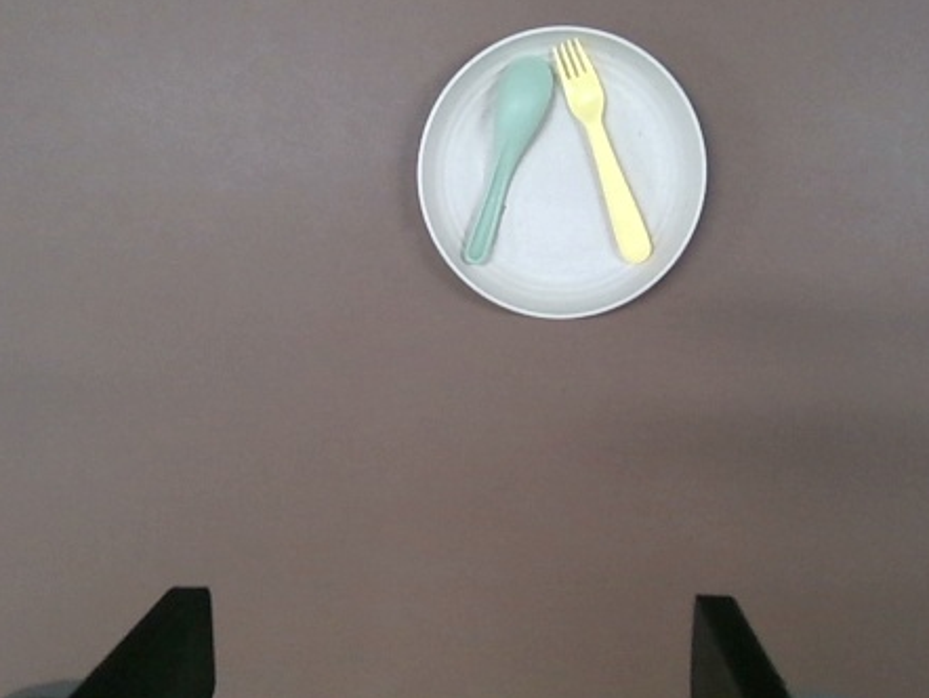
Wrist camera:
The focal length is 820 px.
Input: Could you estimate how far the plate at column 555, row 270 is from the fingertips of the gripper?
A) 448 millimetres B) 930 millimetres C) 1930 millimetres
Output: A
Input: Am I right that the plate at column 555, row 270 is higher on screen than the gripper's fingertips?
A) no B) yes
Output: B
